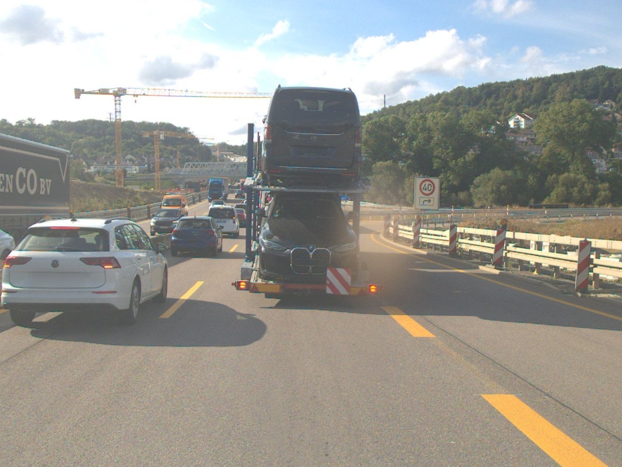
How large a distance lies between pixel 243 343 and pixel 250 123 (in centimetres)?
762

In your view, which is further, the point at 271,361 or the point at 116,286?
the point at 116,286

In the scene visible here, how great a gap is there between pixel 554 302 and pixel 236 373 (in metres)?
8.71

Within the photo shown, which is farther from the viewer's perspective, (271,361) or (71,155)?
(71,155)

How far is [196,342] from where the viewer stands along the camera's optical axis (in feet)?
29.4

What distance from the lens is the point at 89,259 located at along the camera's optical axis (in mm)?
8979

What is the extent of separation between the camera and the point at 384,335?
32.0ft

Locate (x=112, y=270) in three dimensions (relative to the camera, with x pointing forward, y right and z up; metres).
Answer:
(9.09, -2.54, -0.45)

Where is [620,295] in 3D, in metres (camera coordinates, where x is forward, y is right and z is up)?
(16.14, 6.95, -1.32)

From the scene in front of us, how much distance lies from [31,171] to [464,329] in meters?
21.2

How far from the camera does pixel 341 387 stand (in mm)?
6602

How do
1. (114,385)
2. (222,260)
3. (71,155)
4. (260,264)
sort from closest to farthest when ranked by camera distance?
(114,385)
(260,264)
(222,260)
(71,155)

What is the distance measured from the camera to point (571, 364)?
313 inches

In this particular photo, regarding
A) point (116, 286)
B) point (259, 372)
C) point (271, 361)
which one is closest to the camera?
point (259, 372)

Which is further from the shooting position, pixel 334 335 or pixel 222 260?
pixel 222 260

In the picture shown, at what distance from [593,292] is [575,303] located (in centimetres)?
261

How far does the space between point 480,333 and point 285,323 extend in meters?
2.78

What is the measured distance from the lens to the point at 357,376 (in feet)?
23.3

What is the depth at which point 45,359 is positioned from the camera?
7834 millimetres

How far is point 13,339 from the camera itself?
8.90 metres

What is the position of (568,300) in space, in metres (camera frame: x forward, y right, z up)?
(14.30, 5.13, -1.27)

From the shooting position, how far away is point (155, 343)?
342 inches

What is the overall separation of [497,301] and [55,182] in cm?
2116
